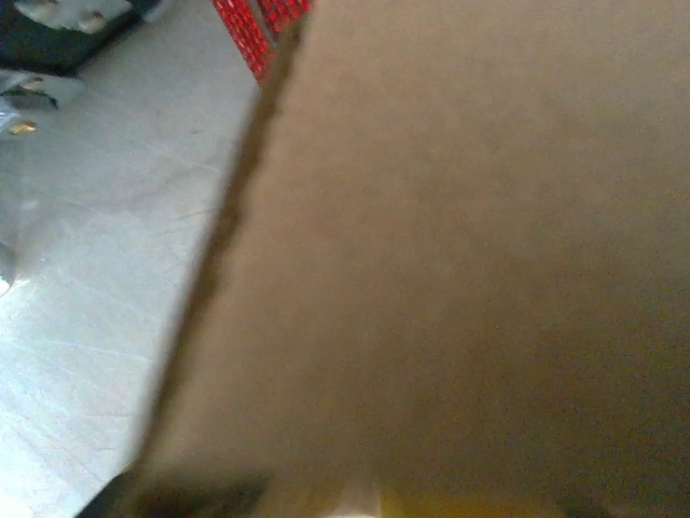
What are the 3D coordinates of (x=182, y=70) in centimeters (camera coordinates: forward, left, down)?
(12.5, 4.6, -5.6)

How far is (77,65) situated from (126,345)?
0.10 metres

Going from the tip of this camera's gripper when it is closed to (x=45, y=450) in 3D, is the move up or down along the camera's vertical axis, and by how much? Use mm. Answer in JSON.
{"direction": "down", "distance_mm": 45}

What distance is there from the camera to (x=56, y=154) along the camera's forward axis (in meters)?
0.14

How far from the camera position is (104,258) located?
146 millimetres

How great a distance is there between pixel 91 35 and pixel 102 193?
0.174ft

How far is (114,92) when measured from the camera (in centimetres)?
12.8

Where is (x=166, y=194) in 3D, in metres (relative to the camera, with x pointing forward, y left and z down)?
(0.137, 0.056, -0.021)

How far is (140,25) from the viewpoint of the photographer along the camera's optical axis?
10.9 cm

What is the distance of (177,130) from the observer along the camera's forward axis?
0.13 meters

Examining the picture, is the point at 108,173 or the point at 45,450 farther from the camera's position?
the point at 45,450

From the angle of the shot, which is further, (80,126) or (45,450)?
(45,450)

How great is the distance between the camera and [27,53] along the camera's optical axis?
93mm

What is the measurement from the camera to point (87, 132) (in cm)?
13.3

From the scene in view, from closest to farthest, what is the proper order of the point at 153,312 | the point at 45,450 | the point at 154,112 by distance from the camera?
the point at 154,112, the point at 153,312, the point at 45,450

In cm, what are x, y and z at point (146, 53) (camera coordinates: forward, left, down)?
(12.4, 5.7, -6.1)

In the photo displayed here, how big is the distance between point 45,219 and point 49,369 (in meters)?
0.06

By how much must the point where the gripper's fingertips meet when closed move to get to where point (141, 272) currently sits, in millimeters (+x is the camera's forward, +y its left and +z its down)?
(54, 69, -31)

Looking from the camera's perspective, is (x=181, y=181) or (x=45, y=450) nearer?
(x=181, y=181)

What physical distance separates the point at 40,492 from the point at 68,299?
9.9 cm

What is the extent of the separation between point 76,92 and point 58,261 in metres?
0.06

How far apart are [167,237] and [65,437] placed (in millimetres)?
103

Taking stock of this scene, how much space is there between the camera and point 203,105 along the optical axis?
0.13 meters

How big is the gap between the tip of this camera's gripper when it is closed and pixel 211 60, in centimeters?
10.5

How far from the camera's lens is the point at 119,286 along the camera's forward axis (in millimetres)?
149

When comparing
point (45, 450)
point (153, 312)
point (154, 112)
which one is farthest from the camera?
point (45, 450)
